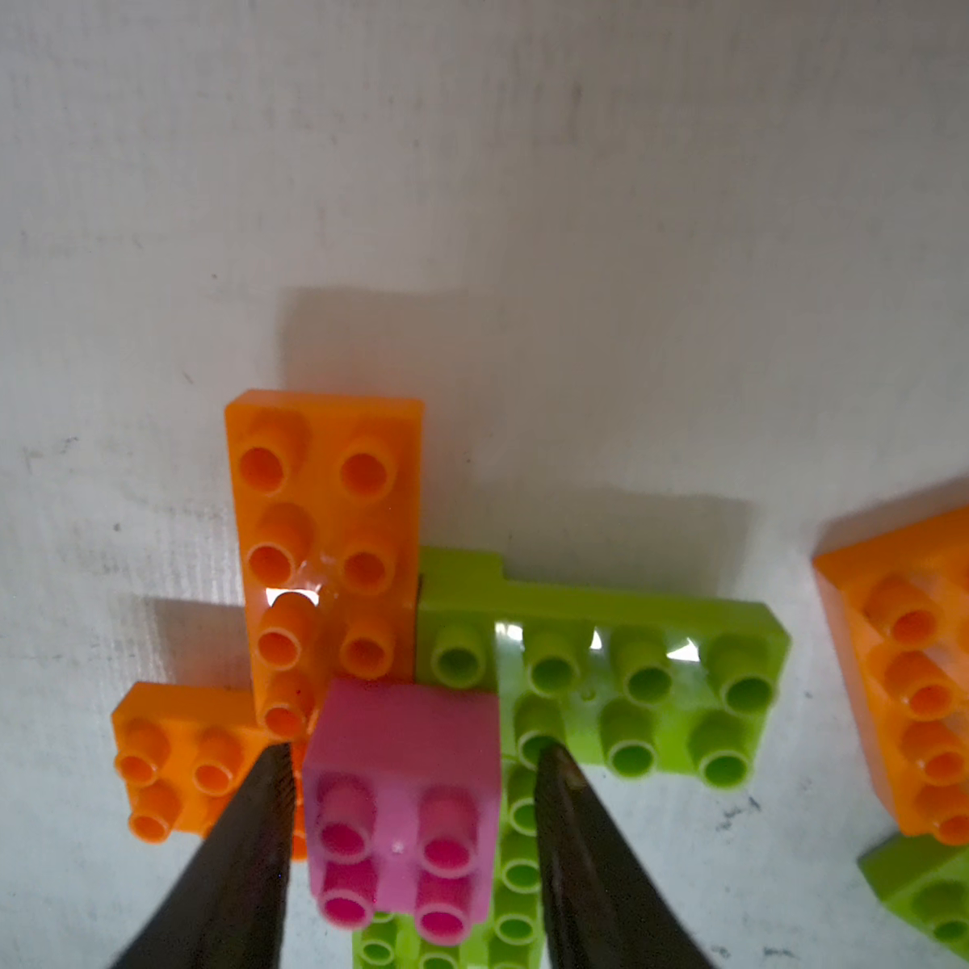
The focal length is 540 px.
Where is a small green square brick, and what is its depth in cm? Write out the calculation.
Pixel: (643, 677)
Endpoints: (416, 642), (768, 708)
Span in pixels = √((768 − 416)² + (708 − 642)²) = 358 px
Real span ≈ 6.2 cm
Distance from the camera = focal length × real span / span in pixels = 540 × 6.2 / 358 = 9.4 cm
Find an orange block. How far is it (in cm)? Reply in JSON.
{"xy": [933, 593], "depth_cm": 10.1}
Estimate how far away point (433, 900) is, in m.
0.09
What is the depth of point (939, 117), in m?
0.09
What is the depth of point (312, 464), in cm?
8.7
